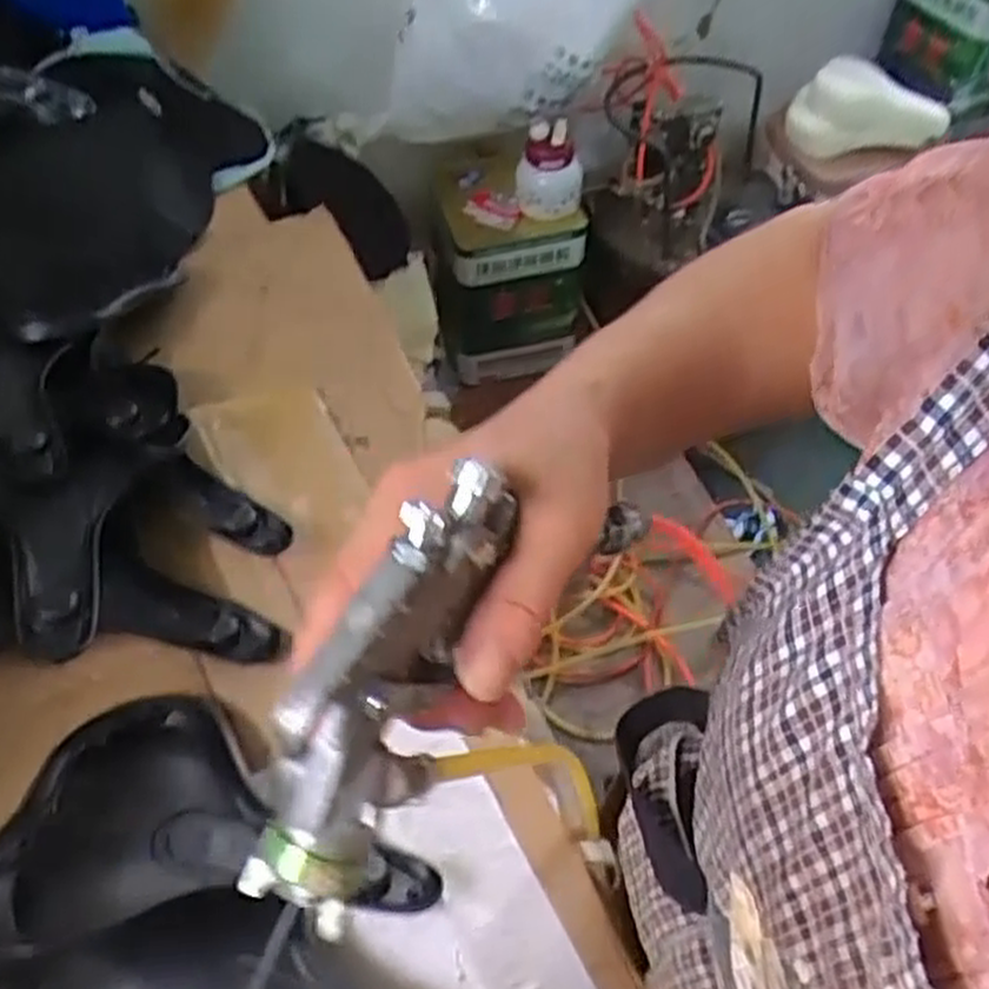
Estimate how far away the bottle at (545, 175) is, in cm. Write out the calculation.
Edges: (547, 120), (547, 220)
True span ≈ 16.8 cm
Span in the image = 220 − 120 = 100 px
Focal length ≈ 930 px
Distance = focal length × true span ÷ span in the image = 930 × 16.8 ÷ 100 = 156.2 cm
